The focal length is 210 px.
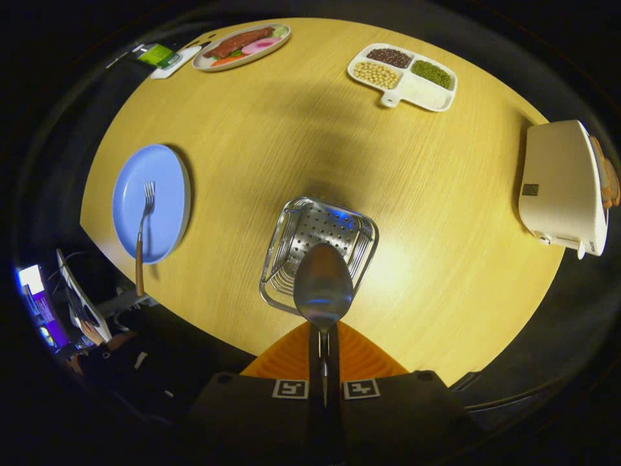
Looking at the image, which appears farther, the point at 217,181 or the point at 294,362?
the point at 217,181

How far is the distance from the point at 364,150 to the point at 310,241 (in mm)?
137

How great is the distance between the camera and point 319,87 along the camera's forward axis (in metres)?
0.226

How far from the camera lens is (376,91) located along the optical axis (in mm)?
213

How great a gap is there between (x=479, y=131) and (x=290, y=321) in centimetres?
41.0

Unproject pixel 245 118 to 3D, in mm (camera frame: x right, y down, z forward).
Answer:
(-92, -181, 243)

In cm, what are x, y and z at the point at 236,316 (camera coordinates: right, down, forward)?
(-11.1, 13.7, 27.5)

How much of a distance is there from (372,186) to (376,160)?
3.7 centimetres

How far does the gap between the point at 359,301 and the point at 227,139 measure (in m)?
0.301

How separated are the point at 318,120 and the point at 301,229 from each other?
15.8 centimetres

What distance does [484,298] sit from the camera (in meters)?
0.219

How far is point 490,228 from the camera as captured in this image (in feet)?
0.683

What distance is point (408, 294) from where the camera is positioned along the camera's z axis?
9.25 inches

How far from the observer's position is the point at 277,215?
250mm

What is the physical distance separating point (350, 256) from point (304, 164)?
13.4cm

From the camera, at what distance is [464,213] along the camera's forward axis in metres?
0.213

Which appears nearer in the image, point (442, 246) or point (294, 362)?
point (294, 362)

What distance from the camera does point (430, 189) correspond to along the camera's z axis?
0.218 metres

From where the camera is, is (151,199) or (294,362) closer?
(294,362)

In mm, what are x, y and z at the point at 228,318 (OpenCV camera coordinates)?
(-125, 144, 278)

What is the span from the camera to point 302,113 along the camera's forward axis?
0.763 feet
